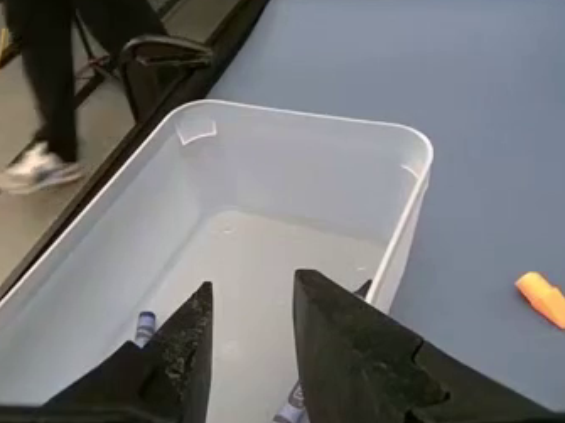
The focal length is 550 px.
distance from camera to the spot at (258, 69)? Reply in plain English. From the look of it, the spot at (258, 69) is 415mm from the camera.
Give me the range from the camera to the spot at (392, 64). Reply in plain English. The depth of the spot at (392, 64) is 395mm.
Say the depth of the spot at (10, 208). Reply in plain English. From the look of it, the spot at (10, 208) is 1611mm from the camera.
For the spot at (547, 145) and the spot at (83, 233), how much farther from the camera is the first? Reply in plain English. The extra depth of the spot at (547, 145) over the spot at (83, 233) is 96mm.
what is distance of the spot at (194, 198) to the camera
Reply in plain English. The spot at (194, 198) is at a depth of 294mm.
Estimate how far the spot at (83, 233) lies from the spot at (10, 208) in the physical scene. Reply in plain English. Going straight from the spot at (10, 208) to the spot at (83, 233) covers 1588mm.
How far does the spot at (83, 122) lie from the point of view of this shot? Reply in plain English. Along the camera's viewing axis, the spot at (83, 122) is 1948mm out.
